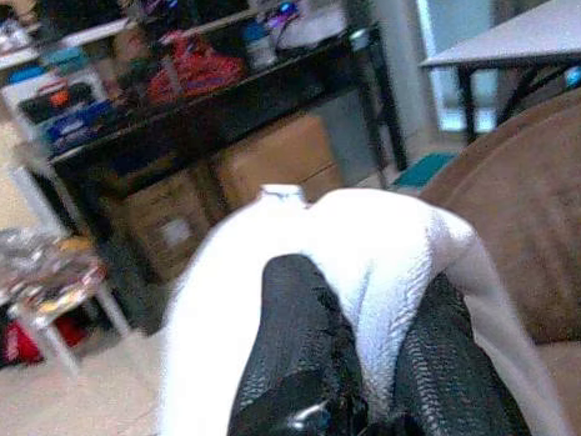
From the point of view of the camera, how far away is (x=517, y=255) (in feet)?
2.240

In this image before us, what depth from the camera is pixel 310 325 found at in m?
0.067

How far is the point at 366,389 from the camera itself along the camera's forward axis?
6.4cm

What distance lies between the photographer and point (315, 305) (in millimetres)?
70

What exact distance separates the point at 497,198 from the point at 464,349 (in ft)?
2.223

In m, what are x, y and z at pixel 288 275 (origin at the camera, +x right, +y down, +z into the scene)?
(0.000, 0.009, 0.078)

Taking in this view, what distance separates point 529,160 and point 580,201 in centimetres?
8.5

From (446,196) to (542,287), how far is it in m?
0.184

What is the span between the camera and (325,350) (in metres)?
0.063

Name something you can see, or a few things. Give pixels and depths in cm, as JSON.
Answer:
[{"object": "pillow", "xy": [375, 264], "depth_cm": 7.1}]

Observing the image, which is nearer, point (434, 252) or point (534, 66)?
point (434, 252)

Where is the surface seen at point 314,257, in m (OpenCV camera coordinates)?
(0.004, 0.007, 0.082)

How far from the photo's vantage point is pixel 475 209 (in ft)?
2.268

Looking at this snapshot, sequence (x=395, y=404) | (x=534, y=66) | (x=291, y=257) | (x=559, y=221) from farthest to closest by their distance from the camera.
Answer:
(x=534, y=66)
(x=559, y=221)
(x=291, y=257)
(x=395, y=404)

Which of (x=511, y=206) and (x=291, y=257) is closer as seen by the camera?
(x=291, y=257)

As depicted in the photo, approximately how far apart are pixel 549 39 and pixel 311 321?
40.43 inches

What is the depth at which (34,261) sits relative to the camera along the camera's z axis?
1585 mm

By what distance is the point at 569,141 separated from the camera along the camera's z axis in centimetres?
65.8
